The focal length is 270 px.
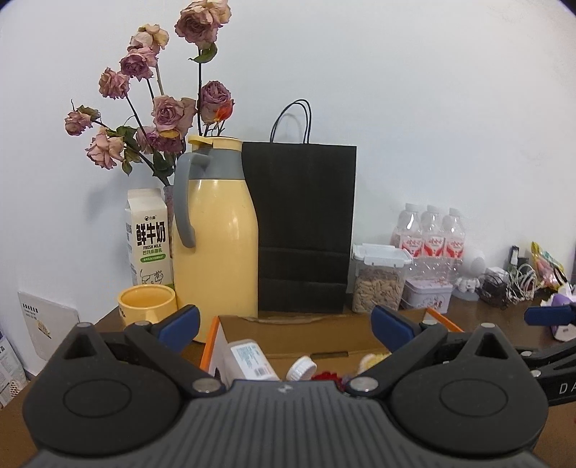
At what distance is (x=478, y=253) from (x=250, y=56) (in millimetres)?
751

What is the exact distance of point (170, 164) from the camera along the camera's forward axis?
18.72 inches

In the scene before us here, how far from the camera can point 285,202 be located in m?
0.500

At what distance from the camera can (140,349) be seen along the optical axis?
0.073 m

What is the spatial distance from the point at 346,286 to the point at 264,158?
0.292 meters

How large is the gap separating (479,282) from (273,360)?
1.946 feet

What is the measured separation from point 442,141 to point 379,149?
18.0 cm

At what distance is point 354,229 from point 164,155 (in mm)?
444

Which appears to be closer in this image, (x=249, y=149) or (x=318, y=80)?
(x=249, y=149)

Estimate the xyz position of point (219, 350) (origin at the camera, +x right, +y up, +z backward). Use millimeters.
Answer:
(-80, -132, -299)

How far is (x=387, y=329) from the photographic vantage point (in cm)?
11.7

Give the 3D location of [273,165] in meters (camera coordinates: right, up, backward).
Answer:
(-0.024, 0.142, -0.492)

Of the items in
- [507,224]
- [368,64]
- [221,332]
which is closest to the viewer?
[221,332]

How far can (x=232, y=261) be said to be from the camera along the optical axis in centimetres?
38.1

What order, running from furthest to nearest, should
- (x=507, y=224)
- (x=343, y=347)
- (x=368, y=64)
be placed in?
1. (x=507, y=224)
2. (x=368, y=64)
3. (x=343, y=347)

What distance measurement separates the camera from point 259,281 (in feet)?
1.714

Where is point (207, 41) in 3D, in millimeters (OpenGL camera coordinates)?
(-113, 287, -298)

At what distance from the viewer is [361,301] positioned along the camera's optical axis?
512 mm

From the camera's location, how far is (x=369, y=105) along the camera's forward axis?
1.818 ft

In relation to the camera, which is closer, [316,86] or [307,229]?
[307,229]

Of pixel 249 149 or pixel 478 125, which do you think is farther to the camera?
pixel 478 125

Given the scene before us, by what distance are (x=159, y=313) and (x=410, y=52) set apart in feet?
2.609

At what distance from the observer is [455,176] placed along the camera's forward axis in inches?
22.82
